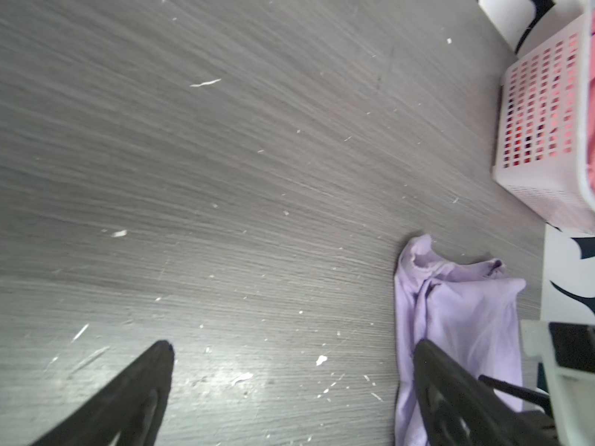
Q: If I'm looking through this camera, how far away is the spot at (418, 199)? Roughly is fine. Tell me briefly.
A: The distance between the lens and the spot at (418, 199) is 31 cm.
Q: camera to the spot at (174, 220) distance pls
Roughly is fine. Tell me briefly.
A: The distance from the camera to the spot at (174, 220) is 17 cm.
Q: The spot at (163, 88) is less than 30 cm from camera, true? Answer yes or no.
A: yes
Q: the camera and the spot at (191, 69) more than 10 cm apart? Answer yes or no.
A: yes
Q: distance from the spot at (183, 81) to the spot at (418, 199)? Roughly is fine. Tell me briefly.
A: The distance from the spot at (183, 81) to the spot at (418, 199) is 28 cm.
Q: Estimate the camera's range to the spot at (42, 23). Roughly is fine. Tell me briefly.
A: The spot at (42, 23) lies at roughly 14 cm from the camera.
